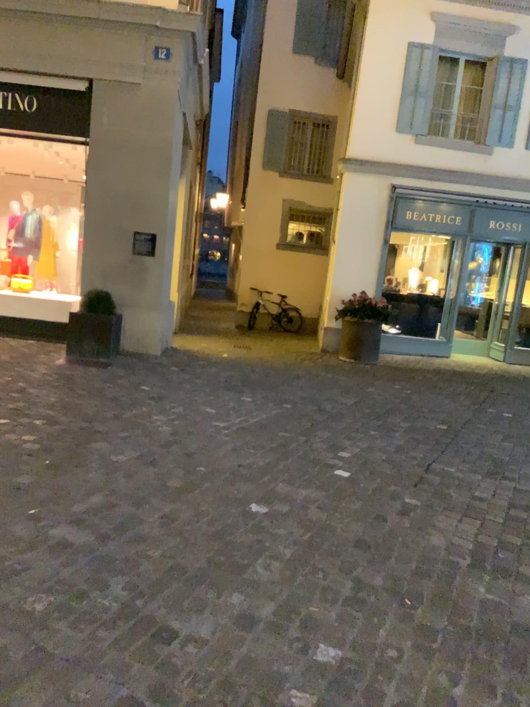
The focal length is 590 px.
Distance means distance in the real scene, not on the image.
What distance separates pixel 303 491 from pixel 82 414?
189 cm

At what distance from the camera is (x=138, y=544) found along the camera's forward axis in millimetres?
2592

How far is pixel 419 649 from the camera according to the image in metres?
2.08

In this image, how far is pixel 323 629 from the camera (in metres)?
2.13

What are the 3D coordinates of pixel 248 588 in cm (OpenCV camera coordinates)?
(-6, 96, 234)

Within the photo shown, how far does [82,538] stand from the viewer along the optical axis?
8.51 feet

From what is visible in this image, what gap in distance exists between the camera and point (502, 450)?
459 centimetres

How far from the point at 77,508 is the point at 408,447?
2558 mm

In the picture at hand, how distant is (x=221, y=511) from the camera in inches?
119

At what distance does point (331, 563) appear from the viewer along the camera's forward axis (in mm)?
2600

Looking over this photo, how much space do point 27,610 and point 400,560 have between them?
1576 millimetres

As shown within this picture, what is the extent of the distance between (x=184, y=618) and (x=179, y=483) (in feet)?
4.04

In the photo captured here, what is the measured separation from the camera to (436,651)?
207cm

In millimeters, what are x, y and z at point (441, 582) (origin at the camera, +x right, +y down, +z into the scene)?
(761, 1015, 2523)

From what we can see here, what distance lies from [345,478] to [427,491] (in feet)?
1.65

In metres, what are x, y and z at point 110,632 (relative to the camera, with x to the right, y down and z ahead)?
(-0.52, 0.97, 2.00)

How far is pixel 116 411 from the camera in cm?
452
